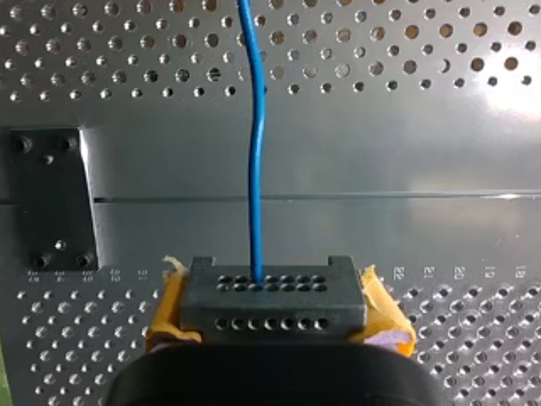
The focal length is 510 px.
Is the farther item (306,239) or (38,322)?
(38,322)

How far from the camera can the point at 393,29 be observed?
1.015ft

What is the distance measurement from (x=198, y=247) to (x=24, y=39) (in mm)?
172

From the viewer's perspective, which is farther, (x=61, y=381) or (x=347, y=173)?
(x=61, y=381)

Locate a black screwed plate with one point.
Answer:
(49, 198)

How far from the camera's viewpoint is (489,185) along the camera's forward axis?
0.33 m

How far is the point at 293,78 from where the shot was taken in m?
0.32

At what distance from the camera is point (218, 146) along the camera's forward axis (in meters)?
0.33

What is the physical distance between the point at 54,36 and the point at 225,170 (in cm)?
13.4

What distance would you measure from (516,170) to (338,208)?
4.49 inches

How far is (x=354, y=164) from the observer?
33.3cm

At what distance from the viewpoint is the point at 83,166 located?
1.102 feet

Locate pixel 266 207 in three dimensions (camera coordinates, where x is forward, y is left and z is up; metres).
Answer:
(0.343, 0.003, -0.003)

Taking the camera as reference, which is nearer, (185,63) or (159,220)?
(185,63)

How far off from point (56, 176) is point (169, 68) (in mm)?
106

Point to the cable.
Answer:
(256, 153)

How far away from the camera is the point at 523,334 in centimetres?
35.9

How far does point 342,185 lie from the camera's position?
336 mm

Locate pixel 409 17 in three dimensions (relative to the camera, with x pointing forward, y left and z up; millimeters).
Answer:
(307, -82, 109)
